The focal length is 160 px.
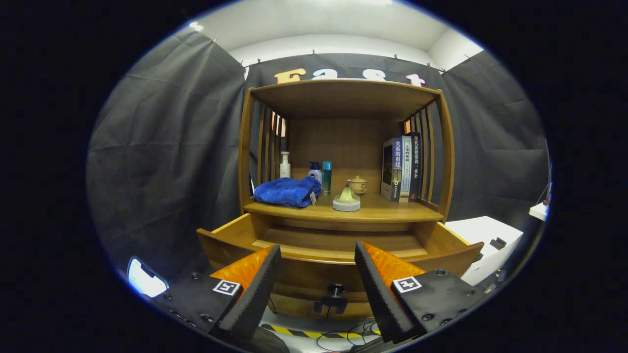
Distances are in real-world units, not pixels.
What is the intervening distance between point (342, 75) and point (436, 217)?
144.8 centimetres

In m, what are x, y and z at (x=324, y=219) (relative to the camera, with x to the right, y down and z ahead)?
(0.012, 0.100, 0.369)

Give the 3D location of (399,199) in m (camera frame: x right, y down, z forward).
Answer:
(0.277, 0.066, 0.500)

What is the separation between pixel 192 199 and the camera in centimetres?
70.2

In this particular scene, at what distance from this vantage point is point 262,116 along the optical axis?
48.2cm

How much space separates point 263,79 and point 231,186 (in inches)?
46.99

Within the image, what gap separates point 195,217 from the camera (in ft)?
2.340

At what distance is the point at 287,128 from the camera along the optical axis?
70.7 centimetres

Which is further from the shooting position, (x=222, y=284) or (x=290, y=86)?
(x=290, y=86)

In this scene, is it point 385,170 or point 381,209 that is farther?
point 385,170

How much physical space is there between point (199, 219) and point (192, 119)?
2.271 ft

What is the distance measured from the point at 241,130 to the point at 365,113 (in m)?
0.478

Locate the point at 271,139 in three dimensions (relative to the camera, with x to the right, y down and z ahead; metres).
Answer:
(-0.176, -0.184, 0.563)

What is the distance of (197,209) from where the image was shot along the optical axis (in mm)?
736

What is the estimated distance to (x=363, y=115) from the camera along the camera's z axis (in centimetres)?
60.9

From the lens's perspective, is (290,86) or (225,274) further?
(290,86)

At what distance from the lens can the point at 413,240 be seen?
1.349 feet

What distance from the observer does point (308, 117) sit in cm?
67.6

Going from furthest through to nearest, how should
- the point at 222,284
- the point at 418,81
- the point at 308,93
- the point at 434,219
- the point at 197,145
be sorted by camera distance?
the point at 418,81
the point at 197,145
the point at 308,93
the point at 434,219
the point at 222,284

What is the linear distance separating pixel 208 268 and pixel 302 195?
947mm

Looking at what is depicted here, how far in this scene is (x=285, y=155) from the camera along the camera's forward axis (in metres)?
0.635

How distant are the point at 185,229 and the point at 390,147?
109.5 centimetres

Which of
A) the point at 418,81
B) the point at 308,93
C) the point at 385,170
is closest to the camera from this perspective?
the point at 308,93
